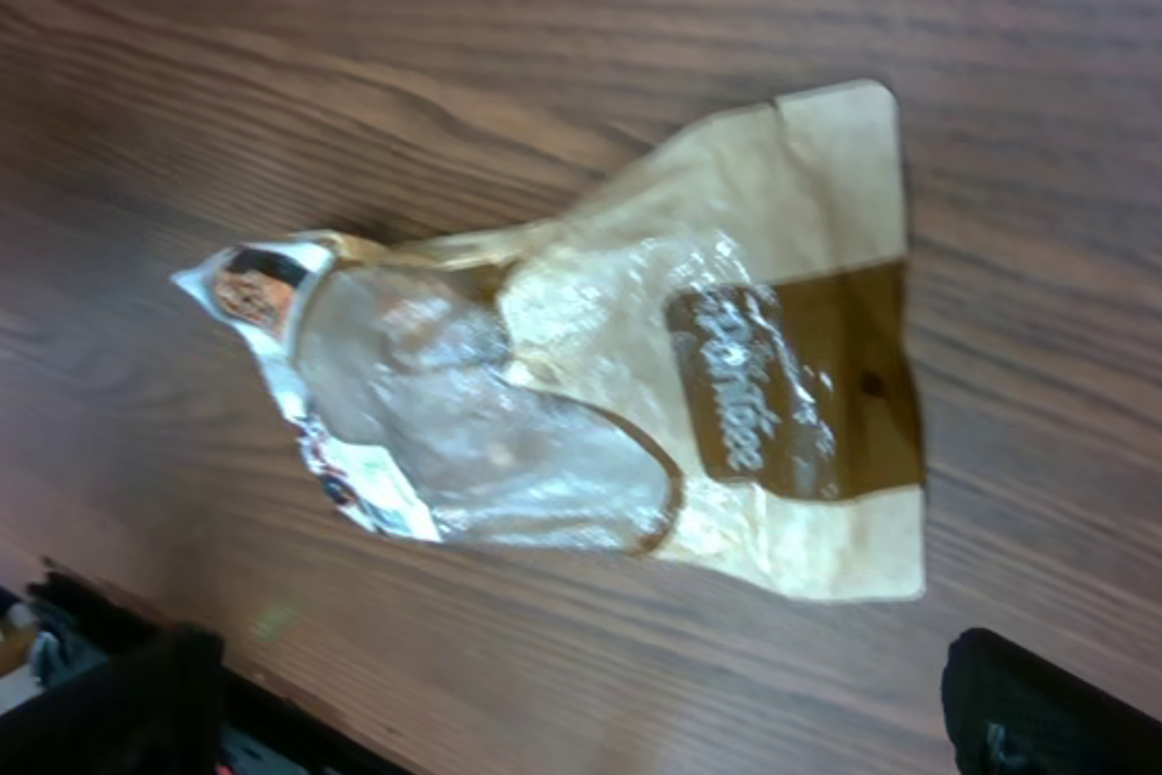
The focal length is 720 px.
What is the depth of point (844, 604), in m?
0.24
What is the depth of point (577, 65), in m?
0.20
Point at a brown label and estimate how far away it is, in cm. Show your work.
Pixel: (795, 377)
Endpoints: (688, 404), (909, 376)
Size in pixels = √((909 − 688)² + (404 − 376)²) = 223 px
Actual size ≈ 6.2 cm
Distance from the camera = focal length × actual size ÷ size in pixels = 720 × 6.2 ÷ 223 = 20.0 cm
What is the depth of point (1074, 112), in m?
0.16
